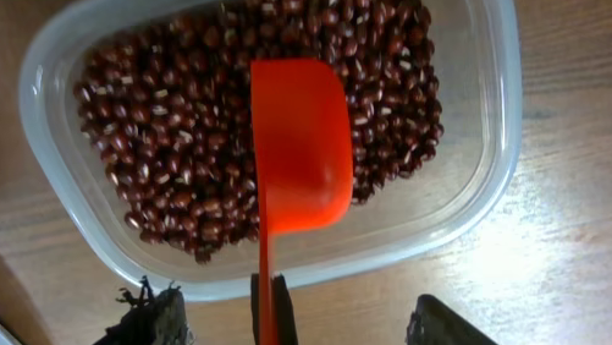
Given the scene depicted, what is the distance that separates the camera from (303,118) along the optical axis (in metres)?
0.12

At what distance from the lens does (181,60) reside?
141mm

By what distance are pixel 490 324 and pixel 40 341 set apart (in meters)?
0.31

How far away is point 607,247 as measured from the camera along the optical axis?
246mm

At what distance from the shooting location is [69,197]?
13.7 centimetres

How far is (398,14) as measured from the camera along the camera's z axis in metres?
0.15

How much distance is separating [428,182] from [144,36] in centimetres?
16.0

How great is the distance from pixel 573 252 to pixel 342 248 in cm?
17.8

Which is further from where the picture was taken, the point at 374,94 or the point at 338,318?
the point at 338,318

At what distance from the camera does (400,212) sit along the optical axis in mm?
229

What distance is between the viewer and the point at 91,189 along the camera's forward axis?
0.14 meters

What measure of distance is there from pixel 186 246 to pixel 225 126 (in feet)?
0.17

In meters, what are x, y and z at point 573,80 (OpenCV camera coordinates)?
(0.136, -0.047, 0.201)

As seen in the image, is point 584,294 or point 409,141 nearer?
point 409,141

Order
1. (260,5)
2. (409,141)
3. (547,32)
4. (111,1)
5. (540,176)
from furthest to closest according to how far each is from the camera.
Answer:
(540,176) → (547,32) → (409,141) → (260,5) → (111,1)

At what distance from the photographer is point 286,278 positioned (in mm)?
154

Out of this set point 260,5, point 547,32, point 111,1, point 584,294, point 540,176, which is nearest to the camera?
point 111,1

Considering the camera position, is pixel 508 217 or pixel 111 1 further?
pixel 508 217

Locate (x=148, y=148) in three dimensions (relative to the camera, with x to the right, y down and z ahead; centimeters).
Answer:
(-6.0, -0.9, 15.0)

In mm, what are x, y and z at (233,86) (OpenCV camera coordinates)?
(-27, -32, 148)

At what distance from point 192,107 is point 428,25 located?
9.6 cm

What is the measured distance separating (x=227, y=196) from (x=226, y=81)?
0.04 m

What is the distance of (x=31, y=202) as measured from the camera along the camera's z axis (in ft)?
0.73
